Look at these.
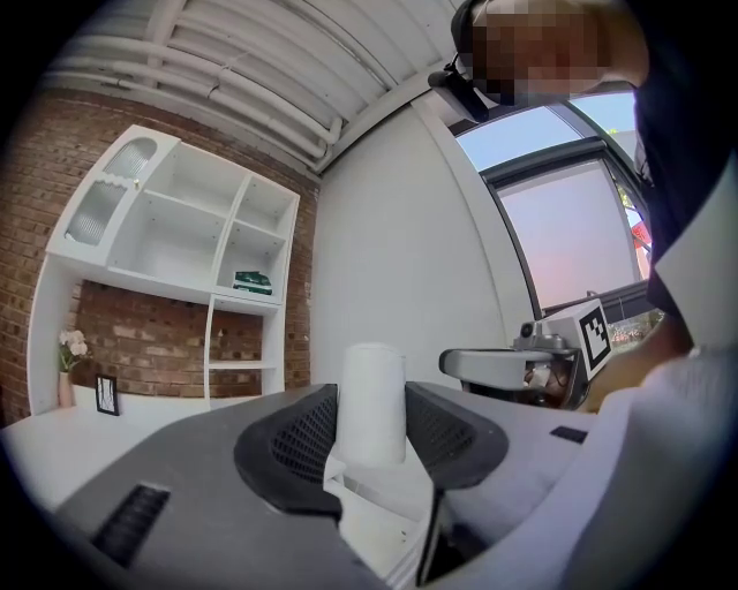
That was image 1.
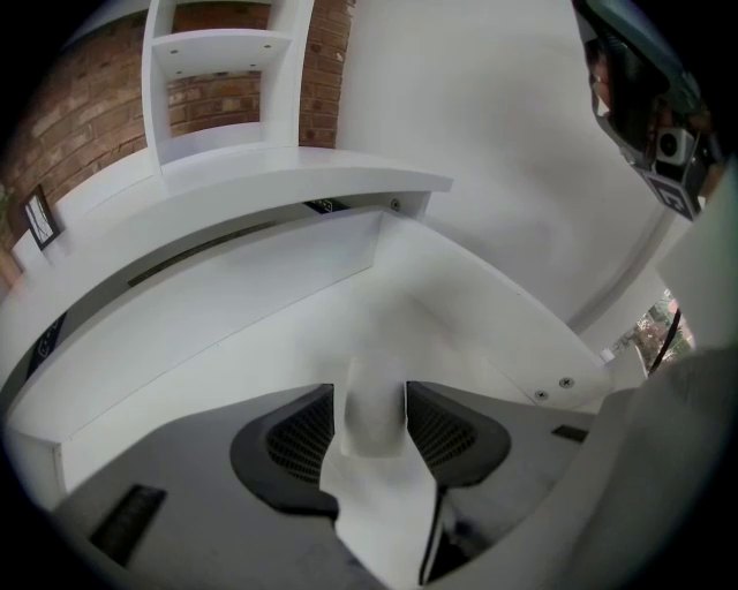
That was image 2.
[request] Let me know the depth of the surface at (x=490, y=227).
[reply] I'd say 40.8 centimetres.
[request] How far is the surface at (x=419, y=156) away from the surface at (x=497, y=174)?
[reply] Close to 23.8 centimetres.
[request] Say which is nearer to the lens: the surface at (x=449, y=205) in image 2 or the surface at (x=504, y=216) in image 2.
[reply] The nearer one is the surface at (x=504, y=216) in image 2.
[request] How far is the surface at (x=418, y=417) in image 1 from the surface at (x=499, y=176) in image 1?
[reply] Looks like 119.0 centimetres.
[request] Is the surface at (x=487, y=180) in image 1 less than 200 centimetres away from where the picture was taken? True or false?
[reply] true
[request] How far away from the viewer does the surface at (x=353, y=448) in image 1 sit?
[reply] 8.4 centimetres from the camera.
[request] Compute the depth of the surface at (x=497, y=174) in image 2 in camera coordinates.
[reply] It's 32.8 centimetres away.
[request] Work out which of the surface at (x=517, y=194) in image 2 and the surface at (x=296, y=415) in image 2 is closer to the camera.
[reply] That's the surface at (x=296, y=415) in image 2.
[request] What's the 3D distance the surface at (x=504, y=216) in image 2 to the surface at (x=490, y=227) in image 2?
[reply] Just about 5.0 centimetres.
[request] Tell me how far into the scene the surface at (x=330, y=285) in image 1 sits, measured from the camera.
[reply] Depth: 108.2 centimetres.
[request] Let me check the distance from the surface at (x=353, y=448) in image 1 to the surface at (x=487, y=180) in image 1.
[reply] Roughly 120.5 centimetres.
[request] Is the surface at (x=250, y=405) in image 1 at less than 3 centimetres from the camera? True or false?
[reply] false
